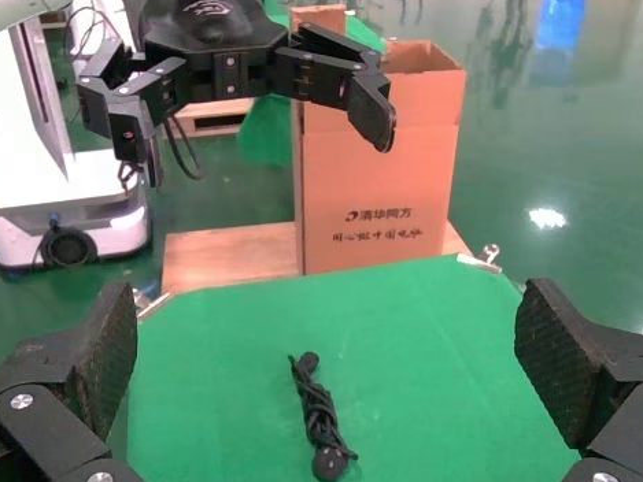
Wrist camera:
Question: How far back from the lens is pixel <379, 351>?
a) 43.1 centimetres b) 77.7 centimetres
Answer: b) 77.7 centimetres

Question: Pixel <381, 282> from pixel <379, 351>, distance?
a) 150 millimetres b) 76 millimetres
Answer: a) 150 millimetres

